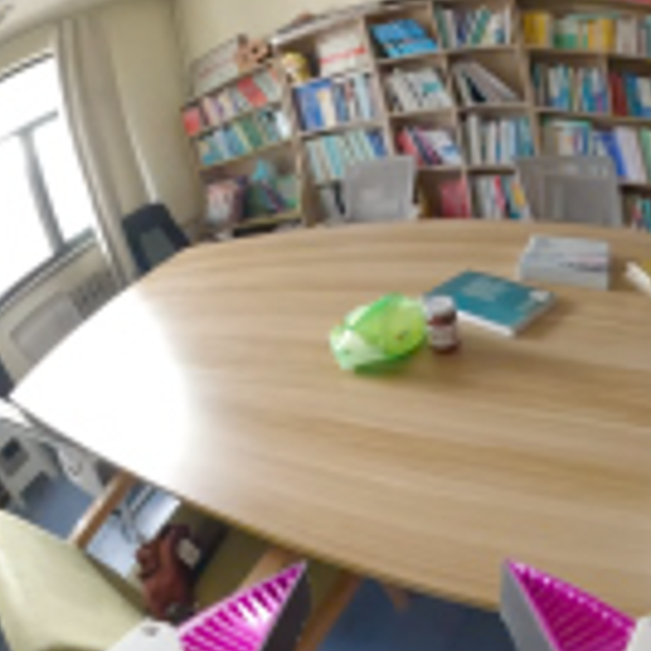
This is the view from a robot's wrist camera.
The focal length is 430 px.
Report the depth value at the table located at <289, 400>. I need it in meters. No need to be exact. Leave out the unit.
0.73
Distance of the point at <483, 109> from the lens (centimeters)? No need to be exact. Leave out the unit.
195
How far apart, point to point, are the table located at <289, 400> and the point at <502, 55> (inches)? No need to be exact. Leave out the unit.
83
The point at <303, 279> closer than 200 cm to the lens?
yes
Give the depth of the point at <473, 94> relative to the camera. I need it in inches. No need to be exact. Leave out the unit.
76
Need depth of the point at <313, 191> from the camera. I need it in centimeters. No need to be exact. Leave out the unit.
270
